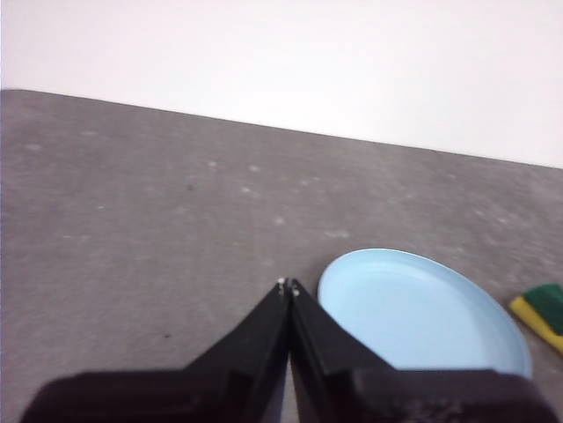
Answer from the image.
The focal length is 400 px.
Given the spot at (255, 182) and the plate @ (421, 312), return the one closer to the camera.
plate @ (421, 312)
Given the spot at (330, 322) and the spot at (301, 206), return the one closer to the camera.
spot at (330, 322)
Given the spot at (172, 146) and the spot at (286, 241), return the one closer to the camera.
spot at (286, 241)
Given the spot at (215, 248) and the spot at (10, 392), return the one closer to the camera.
spot at (10, 392)
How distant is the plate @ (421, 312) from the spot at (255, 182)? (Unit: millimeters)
288
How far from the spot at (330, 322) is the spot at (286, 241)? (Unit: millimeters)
376
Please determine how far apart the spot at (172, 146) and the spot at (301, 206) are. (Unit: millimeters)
227
